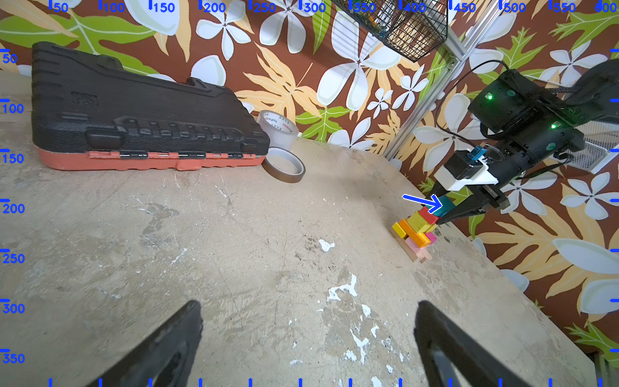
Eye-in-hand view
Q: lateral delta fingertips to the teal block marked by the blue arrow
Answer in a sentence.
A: To line the gripper up with the teal block marked by the blue arrow, it needs to move 24.2 cm to the right.
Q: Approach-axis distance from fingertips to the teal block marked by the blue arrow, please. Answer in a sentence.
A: The forward distance from the fingertips along the gripper's axis to the teal block marked by the blue arrow is 27.5 cm.
